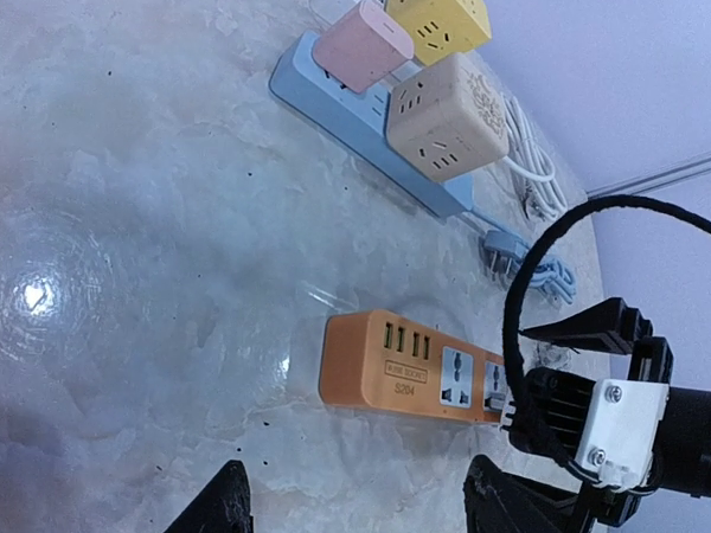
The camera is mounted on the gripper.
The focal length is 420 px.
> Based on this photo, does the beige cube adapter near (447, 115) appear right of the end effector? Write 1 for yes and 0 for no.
1
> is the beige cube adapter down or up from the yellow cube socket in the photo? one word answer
down
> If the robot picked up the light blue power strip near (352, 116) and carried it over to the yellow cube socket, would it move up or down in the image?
up
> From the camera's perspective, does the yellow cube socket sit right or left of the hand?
right
